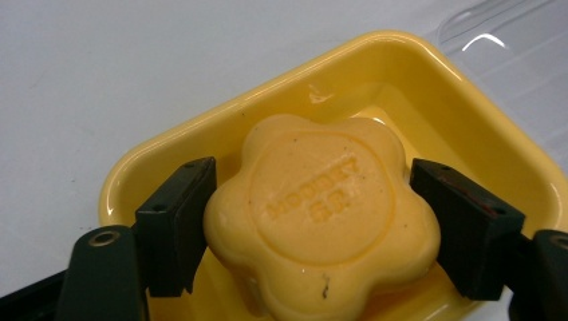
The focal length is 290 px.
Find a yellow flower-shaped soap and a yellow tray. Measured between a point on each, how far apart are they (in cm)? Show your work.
Yellow flower-shaped soap: pixel (322, 230), depth: about 7.3 cm
Yellow tray: pixel (385, 78), depth: about 12.0 cm
Offset across the image: about 6.1 cm
Depth offset = 12.0 - 7.3 = 4.7 cm
Distance = sqrt(offset across the image^2 + depth offset^2) = sqrt(6.1^2 + 4.7^2) = 7.7 cm
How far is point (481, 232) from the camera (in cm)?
6.5
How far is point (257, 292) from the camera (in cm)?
7.8
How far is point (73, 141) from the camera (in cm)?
14.3
